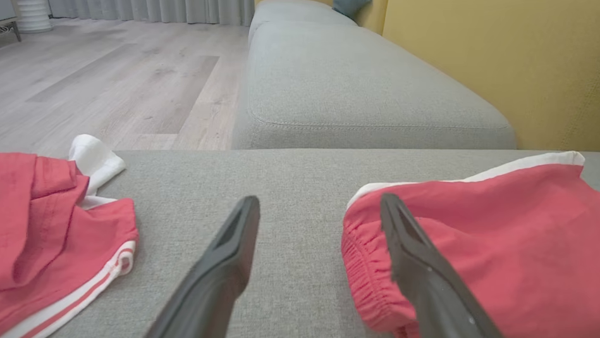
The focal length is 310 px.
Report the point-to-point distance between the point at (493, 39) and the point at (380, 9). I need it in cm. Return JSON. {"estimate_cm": 91.1}
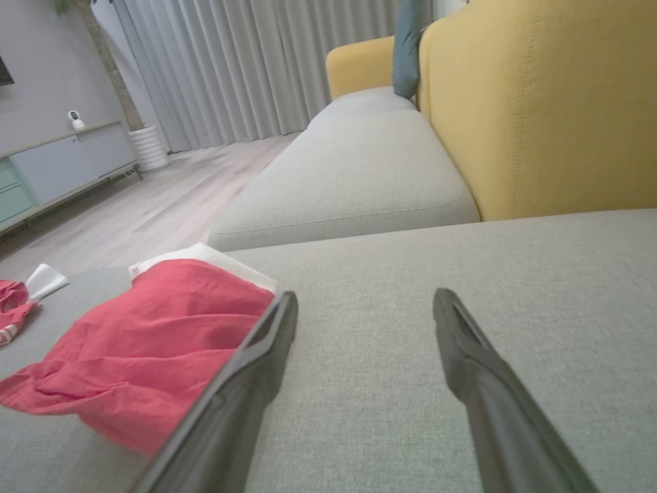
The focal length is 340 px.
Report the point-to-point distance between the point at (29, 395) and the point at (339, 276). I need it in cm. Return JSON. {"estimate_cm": 26.1}
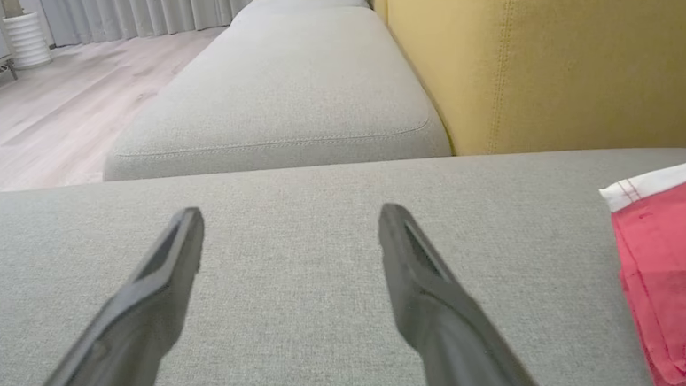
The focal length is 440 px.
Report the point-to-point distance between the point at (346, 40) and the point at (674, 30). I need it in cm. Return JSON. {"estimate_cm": 68.0}
